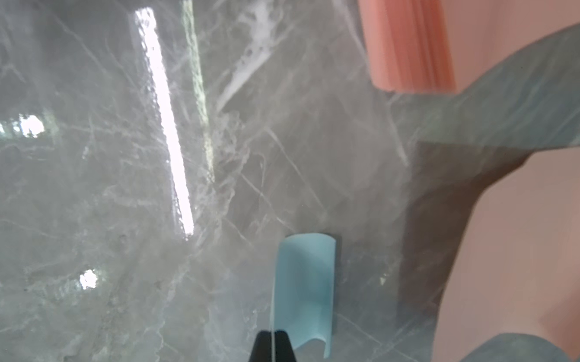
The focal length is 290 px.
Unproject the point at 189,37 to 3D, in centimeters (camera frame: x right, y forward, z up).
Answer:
(-2.9, 8.2, 3.9)

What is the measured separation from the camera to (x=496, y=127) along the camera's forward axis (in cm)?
9.4

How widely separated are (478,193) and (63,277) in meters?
0.163

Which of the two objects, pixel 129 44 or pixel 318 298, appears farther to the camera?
pixel 318 298

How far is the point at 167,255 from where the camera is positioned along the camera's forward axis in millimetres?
112

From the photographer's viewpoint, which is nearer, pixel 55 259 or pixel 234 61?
pixel 234 61

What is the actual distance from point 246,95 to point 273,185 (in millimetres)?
30

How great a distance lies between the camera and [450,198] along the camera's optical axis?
104mm

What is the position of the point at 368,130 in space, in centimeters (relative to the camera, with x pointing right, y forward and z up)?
(2.4, 9.4, 1.5)

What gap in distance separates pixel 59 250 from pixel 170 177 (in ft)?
0.190

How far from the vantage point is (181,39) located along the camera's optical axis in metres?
0.083

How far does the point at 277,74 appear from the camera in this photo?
8.7cm

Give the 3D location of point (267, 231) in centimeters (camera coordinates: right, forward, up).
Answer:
(-0.9, 10.8, -1.7)

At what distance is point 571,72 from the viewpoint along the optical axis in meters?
0.089

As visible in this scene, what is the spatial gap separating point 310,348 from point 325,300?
0.027 m

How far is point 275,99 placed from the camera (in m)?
0.090

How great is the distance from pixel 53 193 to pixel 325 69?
0.340 feet

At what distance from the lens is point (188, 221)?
106 millimetres

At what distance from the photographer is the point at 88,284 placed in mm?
117

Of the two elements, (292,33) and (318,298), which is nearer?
(292,33)

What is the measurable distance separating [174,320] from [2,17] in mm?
116
